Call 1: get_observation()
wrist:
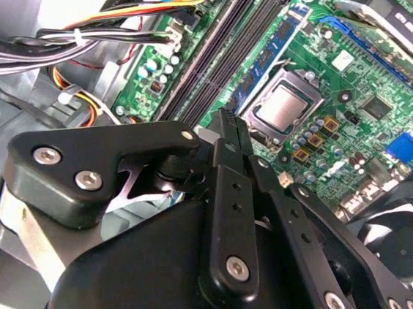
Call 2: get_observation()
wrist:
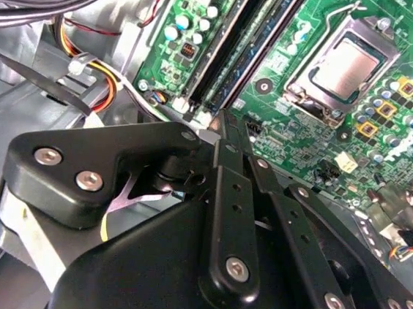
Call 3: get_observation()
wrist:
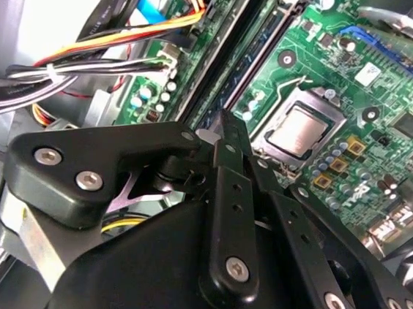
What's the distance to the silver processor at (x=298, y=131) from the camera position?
8.2 in
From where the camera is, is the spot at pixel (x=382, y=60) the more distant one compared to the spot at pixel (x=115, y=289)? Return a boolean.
True
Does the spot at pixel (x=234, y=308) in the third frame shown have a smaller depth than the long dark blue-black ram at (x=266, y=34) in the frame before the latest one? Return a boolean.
True
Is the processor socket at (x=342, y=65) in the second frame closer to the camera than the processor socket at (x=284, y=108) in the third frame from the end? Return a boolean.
True
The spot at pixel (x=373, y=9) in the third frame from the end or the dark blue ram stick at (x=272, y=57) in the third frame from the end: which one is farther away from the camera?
The dark blue ram stick at (x=272, y=57) in the third frame from the end
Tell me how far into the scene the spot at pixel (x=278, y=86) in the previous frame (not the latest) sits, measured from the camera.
8.0 in
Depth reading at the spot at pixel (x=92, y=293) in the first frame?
2.1 in
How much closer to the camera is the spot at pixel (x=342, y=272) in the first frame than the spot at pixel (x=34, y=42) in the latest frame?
4.1 in
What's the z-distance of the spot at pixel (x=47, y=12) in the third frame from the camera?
7.6 in
